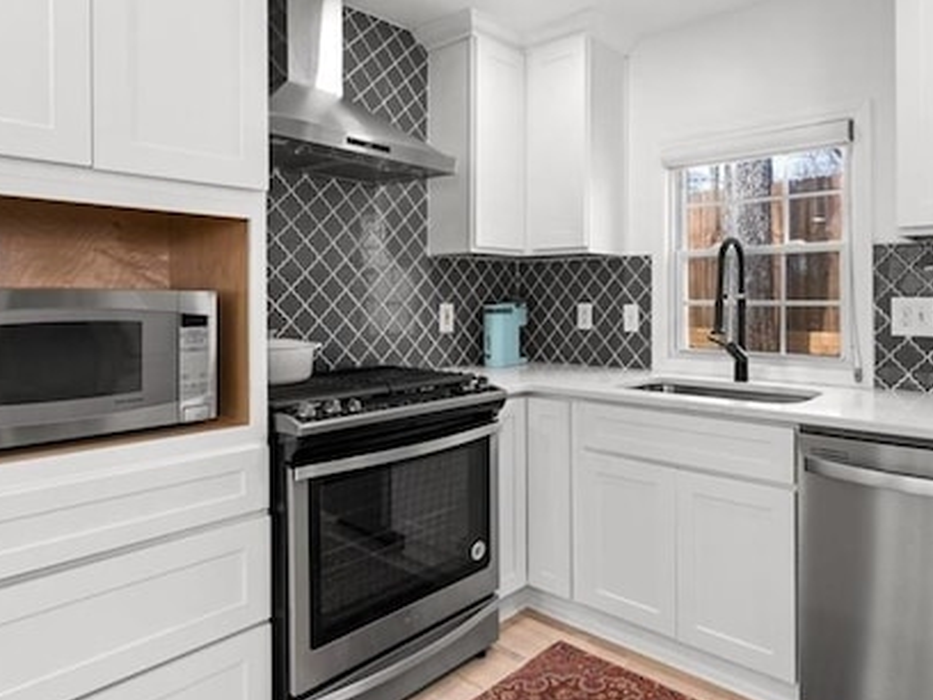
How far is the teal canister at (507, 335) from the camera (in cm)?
331.8
